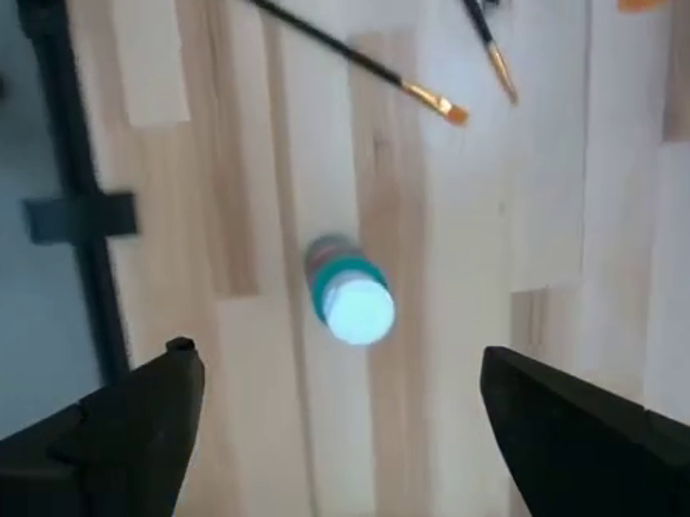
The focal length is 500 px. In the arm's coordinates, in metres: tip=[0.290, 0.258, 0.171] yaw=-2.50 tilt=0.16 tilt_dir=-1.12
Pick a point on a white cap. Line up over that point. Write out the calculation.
White cap: at (355, 302)
Going straight down, the gripper lands at: (312, 260)
Gap right in the picture ~ 0.013 m
Gap up in the picture ~ -0.007 m
Picture right, in the arm's axes = (cos(yaw), sin(yaw)) = (cos(-2.50), sin(-2.50)) = (-0.801, -0.598)
Picture up, in the arm's axes = (-sin(yaw), cos(yaw)) = (0.598, -0.801)
Move = gap right * picture right + gap up * picture up = 0.013 * (-0.801, -0.598) + (-0.007) * (0.598, -0.801) = (-0.015, -0.002) m
Target = tip + move = (0.290, 0.258) + (-0.015, -0.002) = (0.275, 0.256) m
Length of the move = sqrt((-0.015)**2 + (-0.002)**2) = 0.015 m
Already lined up (within 0.02 m)? 0.015 < 0.02, so yes
